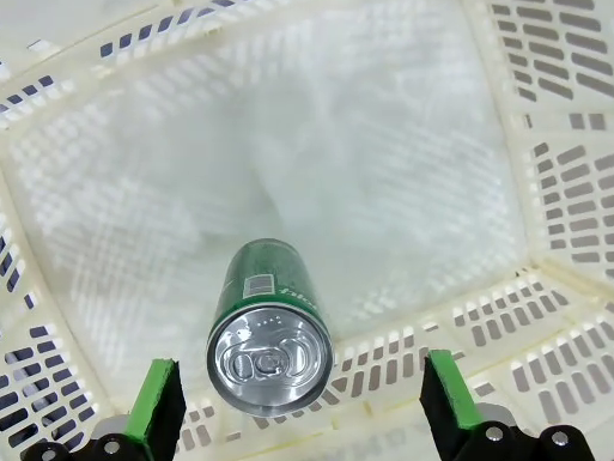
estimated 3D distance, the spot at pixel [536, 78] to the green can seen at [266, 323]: 8.7 inches
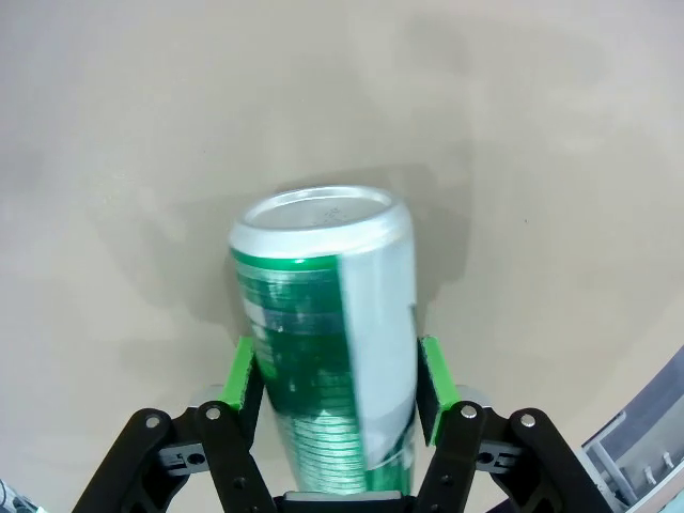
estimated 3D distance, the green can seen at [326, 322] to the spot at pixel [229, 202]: 2.1 inches
